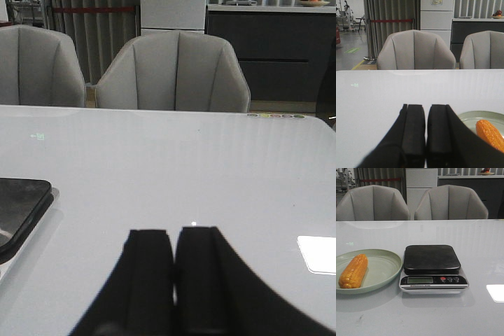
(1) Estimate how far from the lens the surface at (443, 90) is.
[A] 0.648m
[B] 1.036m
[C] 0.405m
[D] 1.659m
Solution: A
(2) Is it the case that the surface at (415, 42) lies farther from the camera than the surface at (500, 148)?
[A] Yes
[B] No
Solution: A
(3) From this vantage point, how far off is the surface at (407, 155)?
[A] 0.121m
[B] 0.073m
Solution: B
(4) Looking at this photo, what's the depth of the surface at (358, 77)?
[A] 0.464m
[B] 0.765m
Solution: B
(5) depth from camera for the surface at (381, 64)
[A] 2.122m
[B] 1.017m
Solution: B
